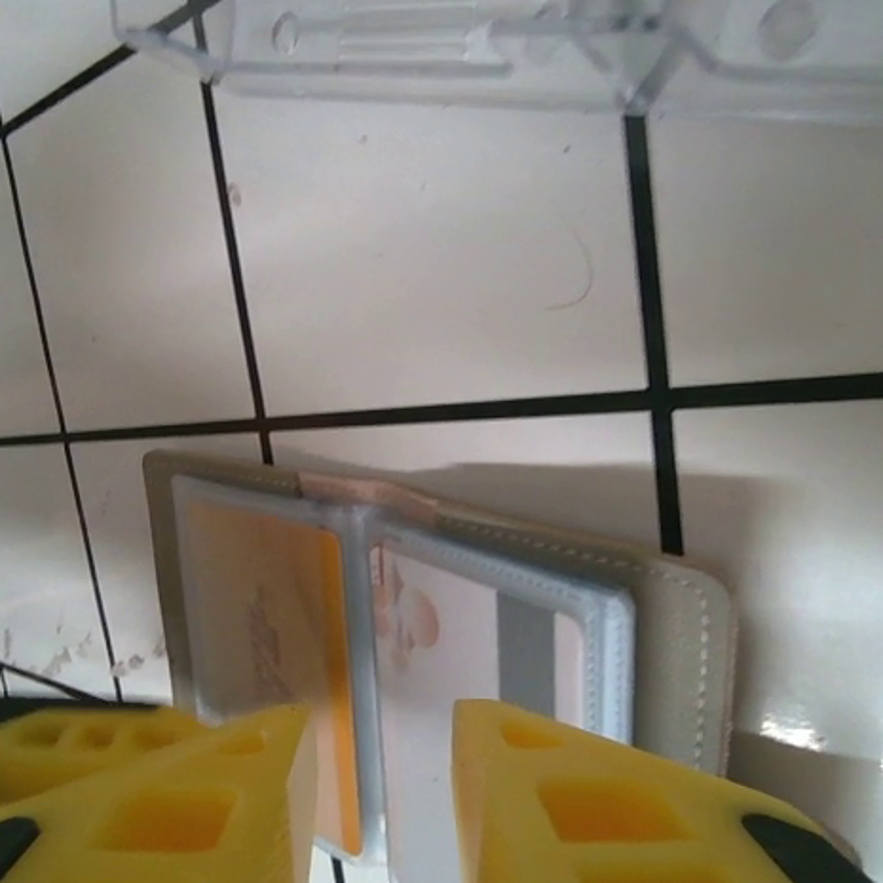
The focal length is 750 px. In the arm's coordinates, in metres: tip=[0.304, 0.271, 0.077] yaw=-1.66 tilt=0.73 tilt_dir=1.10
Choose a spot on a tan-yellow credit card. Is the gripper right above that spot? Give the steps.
Tan-yellow credit card: pixel (264, 574)
Going straight down, the gripper lands at: (562, 614)
Error right in the image ~ -0.080 m
Error up in the image ~ -0.011 m (measured parallel to the ground, though from here the point appears above the landing spot)
Image right, in the arm's axes = (cos(yaw), sin(yaw)) = (cos(-1.66), sin(-1.66)) = (-0.089, -0.996)
Image up, in the arm's axes = (-sin(yaw), cos(yaw)) = (0.996, -0.089)
Move = error right * image right + error up * image up = -0.080 * (-0.089, -0.996) + (-0.011) * (0.996, -0.089) = (-0.004, 0.081) m
New position = tip + move = (0.304, 0.271) + (-0.004, 0.081) = (0.300, 0.352) m
Length of the move = sqrt((-0.004)**2 + 0.081**2) = 0.081 m
Lined up (within 0.02 m)? 0.081 >= 0.02, so no
